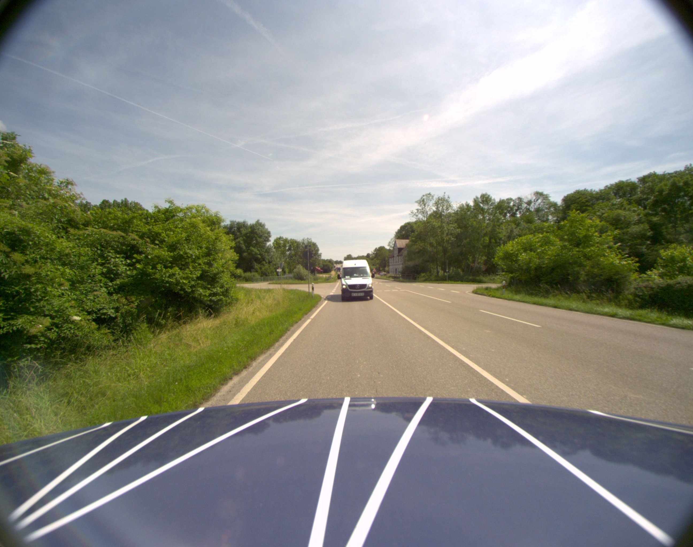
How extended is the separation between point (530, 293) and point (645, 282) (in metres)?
4.68

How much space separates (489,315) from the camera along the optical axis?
9.22 metres

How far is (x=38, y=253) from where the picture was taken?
12.6 ft

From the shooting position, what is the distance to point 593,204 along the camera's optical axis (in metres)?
70.7

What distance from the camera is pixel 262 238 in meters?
56.1

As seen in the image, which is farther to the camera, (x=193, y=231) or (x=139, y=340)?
(x=193, y=231)

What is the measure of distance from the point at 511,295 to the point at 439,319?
30.8 feet

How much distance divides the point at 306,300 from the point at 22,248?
12270 mm

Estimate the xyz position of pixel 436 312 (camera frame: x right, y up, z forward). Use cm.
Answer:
(364, -150, 997)

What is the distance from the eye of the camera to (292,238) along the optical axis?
235 ft

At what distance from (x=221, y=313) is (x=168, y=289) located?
503 cm

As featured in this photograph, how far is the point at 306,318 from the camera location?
9.50 m

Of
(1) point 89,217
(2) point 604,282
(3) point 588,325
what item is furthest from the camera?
(2) point 604,282

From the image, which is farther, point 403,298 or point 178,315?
point 403,298

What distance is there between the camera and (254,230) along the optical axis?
5536cm

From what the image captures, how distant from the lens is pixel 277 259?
197 ft

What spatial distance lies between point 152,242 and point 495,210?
4584 cm

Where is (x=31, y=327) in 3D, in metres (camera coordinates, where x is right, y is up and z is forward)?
(-4.82, -0.78, 3.70)

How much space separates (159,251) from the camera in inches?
277

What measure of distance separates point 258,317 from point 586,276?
16.7 meters

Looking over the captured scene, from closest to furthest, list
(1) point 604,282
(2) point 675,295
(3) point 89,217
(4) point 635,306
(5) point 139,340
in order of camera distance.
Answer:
(5) point 139,340 < (3) point 89,217 < (2) point 675,295 < (4) point 635,306 < (1) point 604,282

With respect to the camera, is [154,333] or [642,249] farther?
[642,249]

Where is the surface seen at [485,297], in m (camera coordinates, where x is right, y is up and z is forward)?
(9.40, -1.43, 16.58)
